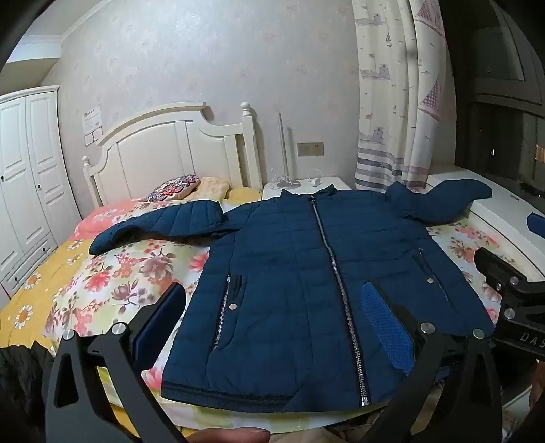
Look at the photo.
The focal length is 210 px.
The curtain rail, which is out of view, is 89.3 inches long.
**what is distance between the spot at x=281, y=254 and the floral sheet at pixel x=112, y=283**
38.1 cm

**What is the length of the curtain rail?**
89.3 inches

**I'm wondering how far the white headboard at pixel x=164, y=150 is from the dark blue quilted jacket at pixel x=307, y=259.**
131.2 cm

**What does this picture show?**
It shows a dark blue zip-up jacket spread out on a floral-covered bed, with black gripper parts in the foreground.

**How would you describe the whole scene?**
This is a bedroom with a white headboard against a grey textured wall, a white wardrobe on the left and a patterned curtain on the right. A dark blue jacket lies spread out across the flowery bedding. Black gripper parts reach in from the bottom and right edges of the view.

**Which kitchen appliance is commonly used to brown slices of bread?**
A toaster

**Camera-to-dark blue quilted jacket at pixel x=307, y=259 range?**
40.0 cm

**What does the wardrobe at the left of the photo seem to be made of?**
It seems to be made of white-painted wood.

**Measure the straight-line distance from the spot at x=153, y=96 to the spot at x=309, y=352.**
162.7 cm

